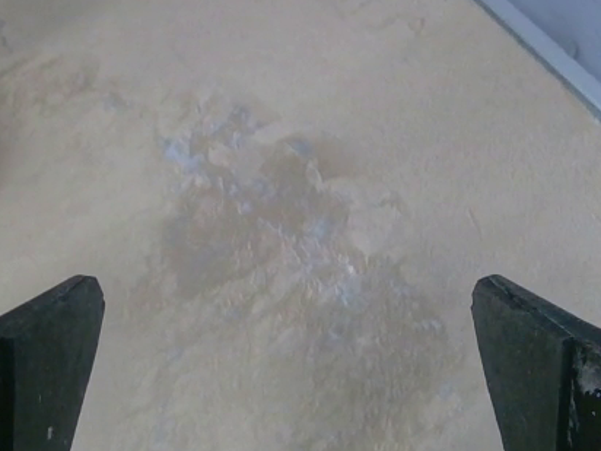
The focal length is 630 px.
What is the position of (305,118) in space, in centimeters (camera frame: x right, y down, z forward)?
(0.2, -4.7, 27.7)

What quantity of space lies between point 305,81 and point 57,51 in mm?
126

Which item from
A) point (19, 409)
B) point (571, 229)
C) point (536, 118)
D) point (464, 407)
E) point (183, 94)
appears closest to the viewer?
point (19, 409)

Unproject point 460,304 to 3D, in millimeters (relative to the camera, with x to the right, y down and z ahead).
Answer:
(59, 29, 236)

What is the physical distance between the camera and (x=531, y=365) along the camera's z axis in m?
0.116

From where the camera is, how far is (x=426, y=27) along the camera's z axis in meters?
0.291

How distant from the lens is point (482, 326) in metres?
0.146

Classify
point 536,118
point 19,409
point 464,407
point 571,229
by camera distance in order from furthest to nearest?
point 536,118 > point 571,229 > point 464,407 > point 19,409

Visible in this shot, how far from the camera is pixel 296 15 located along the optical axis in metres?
0.302

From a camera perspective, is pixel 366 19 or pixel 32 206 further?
pixel 366 19

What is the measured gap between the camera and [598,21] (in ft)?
0.919

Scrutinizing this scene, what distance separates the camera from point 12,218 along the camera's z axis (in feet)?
0.888

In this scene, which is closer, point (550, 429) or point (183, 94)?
point (550, 429)

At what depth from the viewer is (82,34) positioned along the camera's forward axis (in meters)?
0.311

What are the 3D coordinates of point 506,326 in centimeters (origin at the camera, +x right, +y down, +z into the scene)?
(4.2, 2.1, 12.9)

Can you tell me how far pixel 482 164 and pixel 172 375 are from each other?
14.9cm

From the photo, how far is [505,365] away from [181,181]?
0.174 m

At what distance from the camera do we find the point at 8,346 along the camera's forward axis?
10.1cm

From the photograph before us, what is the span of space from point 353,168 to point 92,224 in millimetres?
113

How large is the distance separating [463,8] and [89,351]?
234mm

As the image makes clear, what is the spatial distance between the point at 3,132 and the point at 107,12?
80mm

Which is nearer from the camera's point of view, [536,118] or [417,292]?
[417,292]

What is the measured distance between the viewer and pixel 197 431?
8.90 inches
